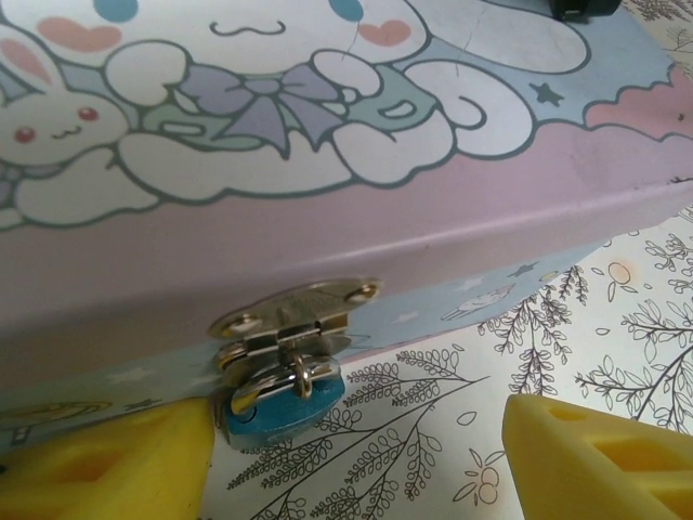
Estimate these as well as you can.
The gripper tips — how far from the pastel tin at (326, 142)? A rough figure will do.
0.06 meters

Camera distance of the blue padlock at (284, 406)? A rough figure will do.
0.09 meters

